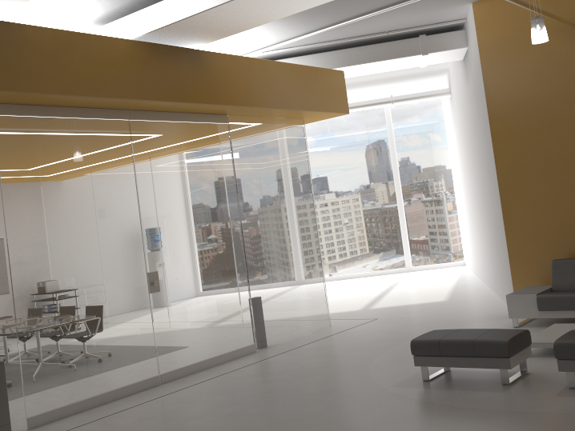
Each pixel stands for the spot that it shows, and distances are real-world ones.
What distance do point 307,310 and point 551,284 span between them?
11.5ft

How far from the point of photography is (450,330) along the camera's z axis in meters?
7.17

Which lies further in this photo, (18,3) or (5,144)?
(5,144)

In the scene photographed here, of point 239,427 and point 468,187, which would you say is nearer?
point 239,427

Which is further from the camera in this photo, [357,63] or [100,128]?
[357,63]

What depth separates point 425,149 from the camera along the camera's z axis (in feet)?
59.7

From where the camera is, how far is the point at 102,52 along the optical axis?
25.1 ft

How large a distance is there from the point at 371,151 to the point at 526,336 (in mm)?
12030

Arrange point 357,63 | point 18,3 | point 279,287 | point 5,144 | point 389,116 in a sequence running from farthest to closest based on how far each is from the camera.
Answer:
1. point 389,116
2. point 357,63
3. point 279,287
4. point 5,144
5. point 18,3

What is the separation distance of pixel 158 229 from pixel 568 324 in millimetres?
4900

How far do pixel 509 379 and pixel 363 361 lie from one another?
6.67 ft

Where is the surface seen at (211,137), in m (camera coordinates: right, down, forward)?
(-1.02, -1.05, 9.54)

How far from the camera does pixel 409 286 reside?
15074 mm

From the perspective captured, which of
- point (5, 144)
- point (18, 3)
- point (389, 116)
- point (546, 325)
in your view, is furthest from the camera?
point (389, 116)

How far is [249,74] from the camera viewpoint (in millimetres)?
9493

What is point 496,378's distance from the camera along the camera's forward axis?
6725mm

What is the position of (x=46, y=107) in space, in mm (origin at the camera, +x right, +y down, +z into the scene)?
(-2598, -1164, 7618)

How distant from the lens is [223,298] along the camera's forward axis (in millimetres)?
9408

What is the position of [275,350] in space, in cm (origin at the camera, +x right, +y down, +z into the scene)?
(-16, 182, 968)

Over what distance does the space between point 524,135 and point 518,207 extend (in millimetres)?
1010

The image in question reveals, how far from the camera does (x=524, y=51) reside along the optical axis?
9.71 metres

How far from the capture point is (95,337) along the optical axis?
784 cm

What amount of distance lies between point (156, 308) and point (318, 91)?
4.20 metres
